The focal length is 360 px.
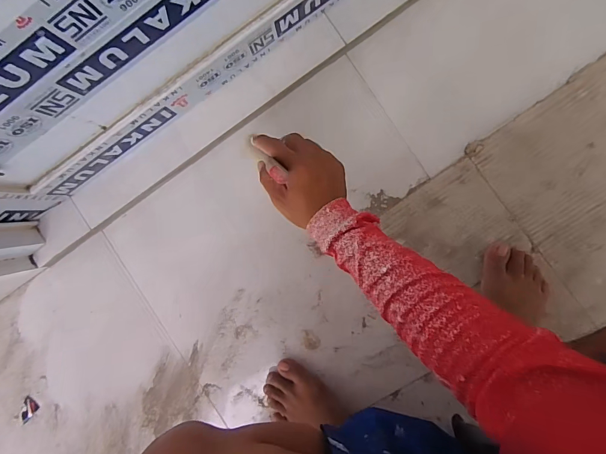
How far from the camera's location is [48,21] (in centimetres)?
28.6

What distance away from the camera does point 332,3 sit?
20.55 inches

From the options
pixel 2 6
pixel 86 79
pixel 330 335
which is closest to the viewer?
pixel 2 6

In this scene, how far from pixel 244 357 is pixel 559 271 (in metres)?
0.503

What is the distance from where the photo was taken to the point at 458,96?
0.615m

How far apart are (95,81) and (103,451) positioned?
631 mm

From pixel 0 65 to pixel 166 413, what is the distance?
1.855 ft

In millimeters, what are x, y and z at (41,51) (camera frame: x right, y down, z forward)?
(-237, -159, 307)

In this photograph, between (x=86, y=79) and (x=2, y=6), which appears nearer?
(x=2, y=6)

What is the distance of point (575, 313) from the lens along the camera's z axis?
1.817ft

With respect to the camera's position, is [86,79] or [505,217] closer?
[86,79]

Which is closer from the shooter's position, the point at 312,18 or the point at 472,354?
the point at 472,354

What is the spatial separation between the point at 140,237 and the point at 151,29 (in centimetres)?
35.2

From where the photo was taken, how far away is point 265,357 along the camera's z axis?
594 mm

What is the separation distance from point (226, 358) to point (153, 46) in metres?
0.474

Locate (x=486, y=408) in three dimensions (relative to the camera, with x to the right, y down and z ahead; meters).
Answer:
(0.144, 0.144, 0.293)

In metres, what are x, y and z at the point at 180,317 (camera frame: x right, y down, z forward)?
(-0.214, 0.158, 0.602)

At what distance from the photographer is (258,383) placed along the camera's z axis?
23.38 inches

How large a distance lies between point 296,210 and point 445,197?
0.898ft

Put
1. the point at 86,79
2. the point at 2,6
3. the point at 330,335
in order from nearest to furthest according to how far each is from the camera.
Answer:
the point at 2,6 → the point at 86,79 → the point at 330,335

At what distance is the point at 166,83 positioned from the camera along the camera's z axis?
46.4cm

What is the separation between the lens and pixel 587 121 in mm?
543

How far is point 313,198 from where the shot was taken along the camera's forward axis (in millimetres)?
404
